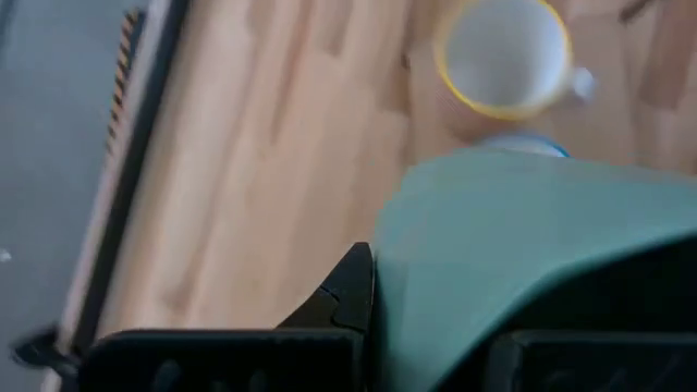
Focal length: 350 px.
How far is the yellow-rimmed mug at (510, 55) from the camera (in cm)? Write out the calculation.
True span ≈ 8.5 cm
Edge pixels: (440, 81), (568, 35)
Apparent span = √((568 - 440)² + (81 - 35)²) = 136 px
Distance = focal length × true span / apparent span = 350 × 8.5 / 136 = 21.9 cm
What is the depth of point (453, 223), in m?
0.087
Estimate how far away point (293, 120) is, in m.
0.393
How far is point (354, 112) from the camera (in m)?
0.388
